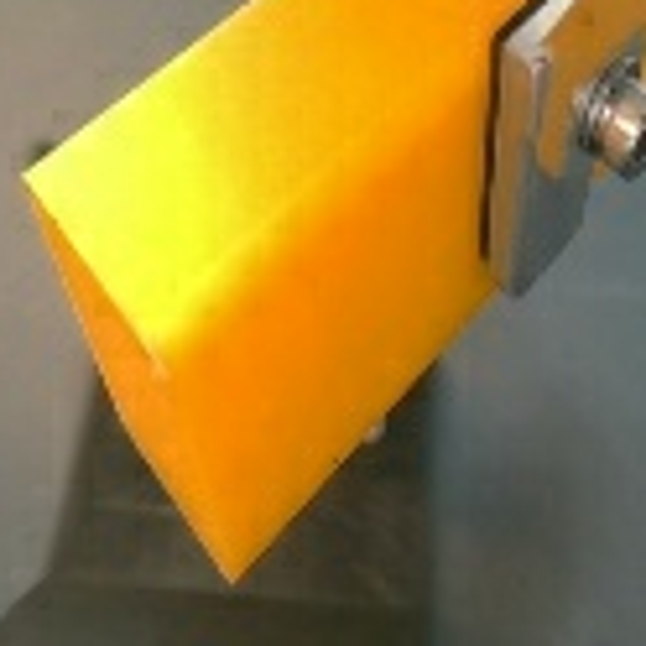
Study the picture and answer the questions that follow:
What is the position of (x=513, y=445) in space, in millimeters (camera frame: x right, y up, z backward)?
(66, -32, -274)

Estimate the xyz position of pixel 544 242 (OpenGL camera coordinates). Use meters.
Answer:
(0.041, 0.011, -0.145)

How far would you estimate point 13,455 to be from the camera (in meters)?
0.293

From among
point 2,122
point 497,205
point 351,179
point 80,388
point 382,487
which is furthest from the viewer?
point 2,122

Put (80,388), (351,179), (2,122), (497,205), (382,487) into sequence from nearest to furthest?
1. (351,179)
2. (497,205)
3. (382,487)
4. (80,388)
5. (2,122)

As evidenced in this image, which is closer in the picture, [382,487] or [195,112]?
[195,112]

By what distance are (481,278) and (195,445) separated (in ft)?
0.221

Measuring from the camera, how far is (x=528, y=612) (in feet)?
0.819

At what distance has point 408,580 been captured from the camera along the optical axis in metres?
0.252

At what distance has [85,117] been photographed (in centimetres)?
36.0

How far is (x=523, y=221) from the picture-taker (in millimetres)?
137

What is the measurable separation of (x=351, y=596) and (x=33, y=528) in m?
0.108

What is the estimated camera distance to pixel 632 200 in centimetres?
31.3

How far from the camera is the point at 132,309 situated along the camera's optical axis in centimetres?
10.6

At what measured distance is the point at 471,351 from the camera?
292mm

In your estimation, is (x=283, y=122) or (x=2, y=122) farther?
(x=2, y=122)

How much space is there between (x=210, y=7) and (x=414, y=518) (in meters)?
0.216

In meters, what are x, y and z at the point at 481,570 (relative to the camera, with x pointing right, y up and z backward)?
(0.051, -0.060, -0.257)

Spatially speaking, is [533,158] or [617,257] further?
[617,257]

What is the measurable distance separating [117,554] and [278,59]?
174mm

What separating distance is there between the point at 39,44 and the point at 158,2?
0.055m

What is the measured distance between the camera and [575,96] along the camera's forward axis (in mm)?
122

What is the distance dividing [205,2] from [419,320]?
0.273 m
